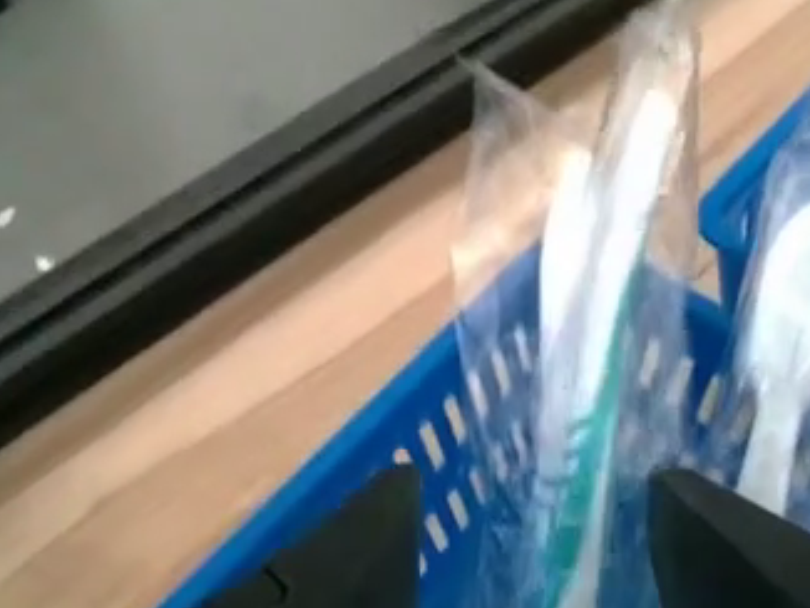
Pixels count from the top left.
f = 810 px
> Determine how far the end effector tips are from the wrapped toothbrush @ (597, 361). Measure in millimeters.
29
